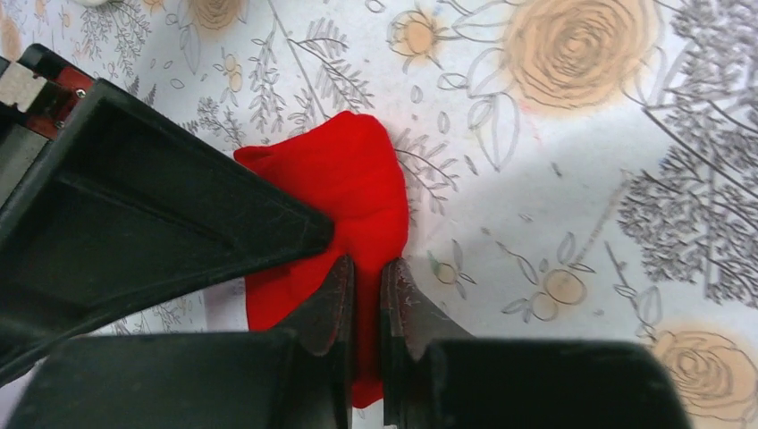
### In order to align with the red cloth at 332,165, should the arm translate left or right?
Left

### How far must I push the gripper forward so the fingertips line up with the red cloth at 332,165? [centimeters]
About 2.6 centimeters

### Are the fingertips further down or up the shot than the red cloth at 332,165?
Down

